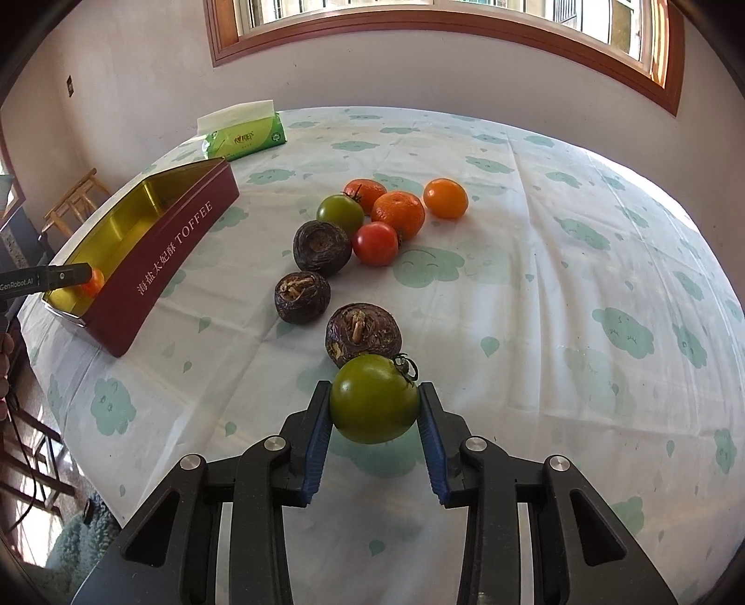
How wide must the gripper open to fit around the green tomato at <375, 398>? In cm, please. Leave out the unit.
3.3

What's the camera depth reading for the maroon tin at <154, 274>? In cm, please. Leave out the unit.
19.1

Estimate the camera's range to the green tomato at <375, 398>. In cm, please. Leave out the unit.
9.6

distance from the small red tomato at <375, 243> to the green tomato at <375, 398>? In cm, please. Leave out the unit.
11.9

